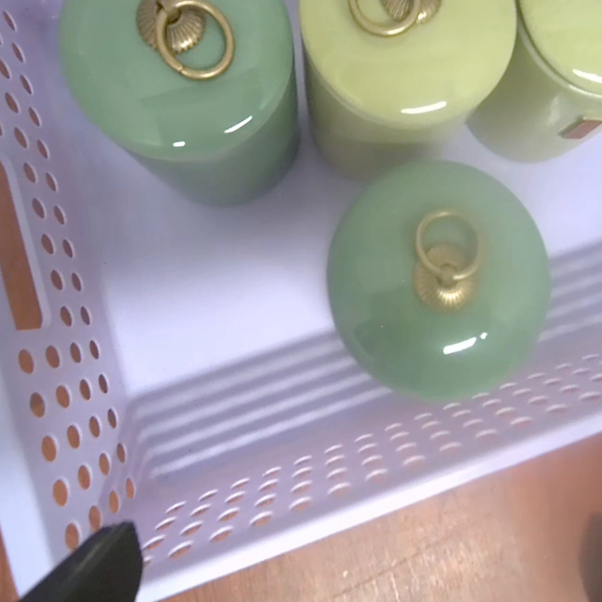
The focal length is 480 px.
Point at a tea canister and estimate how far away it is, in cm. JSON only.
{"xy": [177, 37], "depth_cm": 15.8}
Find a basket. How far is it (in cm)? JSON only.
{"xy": [172, 403], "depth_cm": 23.8}
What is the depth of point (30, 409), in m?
0.169
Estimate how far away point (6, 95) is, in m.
0.210
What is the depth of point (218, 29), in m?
0.162
